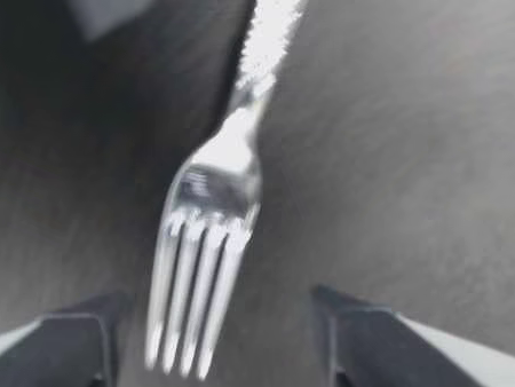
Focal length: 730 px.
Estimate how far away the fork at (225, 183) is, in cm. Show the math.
Actual span: about 2.5 cm
Edge pixels: (179, 170), (259, 193)
Apparent span = sqrt((259 - 179)^2 + (193 - 170)^2) = 83 px
Depth = focal length * actual span / apparent span = 730 * 2.5 / 83 = 22.0 cm
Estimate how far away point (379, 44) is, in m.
0.20
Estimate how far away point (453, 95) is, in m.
0.21
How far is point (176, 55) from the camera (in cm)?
20.0
